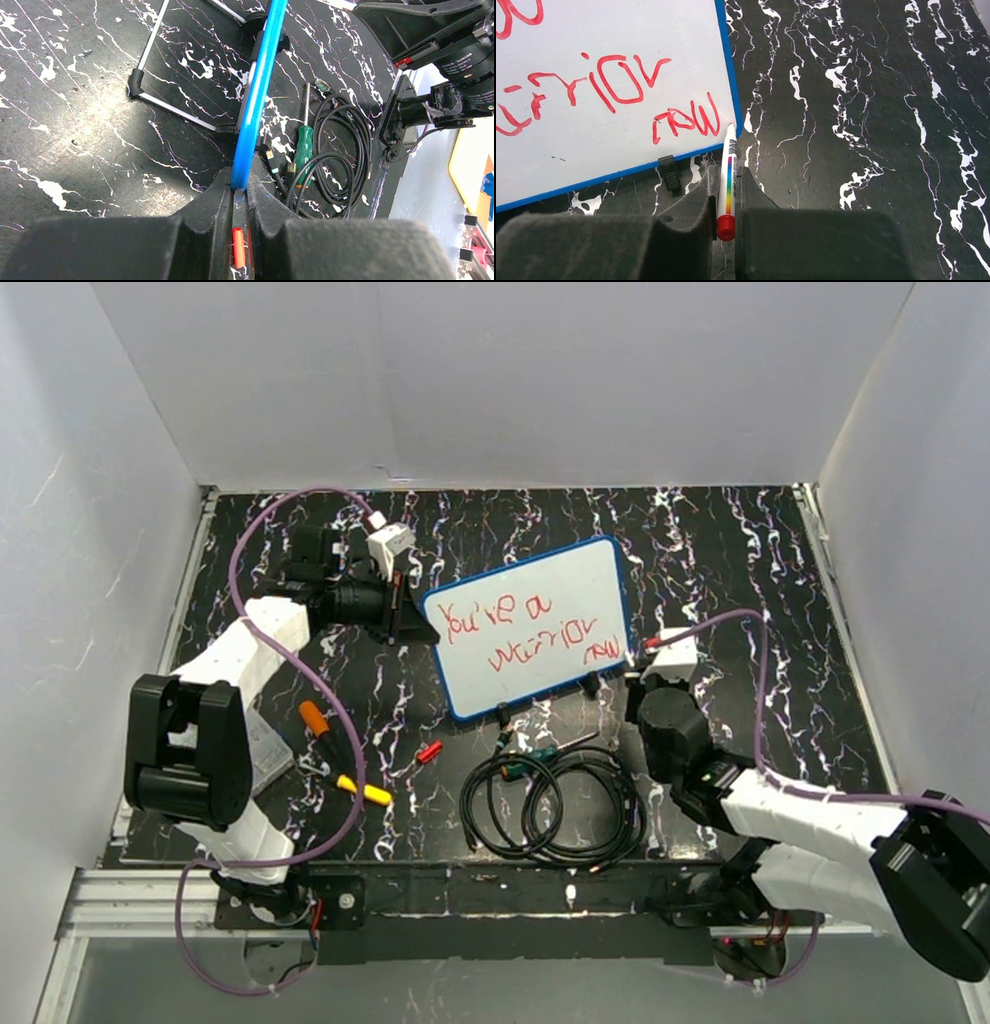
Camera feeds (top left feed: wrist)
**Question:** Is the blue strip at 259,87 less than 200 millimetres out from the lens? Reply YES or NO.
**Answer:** YES.

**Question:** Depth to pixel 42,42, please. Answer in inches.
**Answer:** 8.2

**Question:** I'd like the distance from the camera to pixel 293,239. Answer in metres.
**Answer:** 0.032

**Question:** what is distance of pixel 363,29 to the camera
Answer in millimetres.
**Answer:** 505

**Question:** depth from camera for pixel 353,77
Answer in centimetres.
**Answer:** 46.6

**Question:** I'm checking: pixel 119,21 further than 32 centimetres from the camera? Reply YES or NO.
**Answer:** NO.

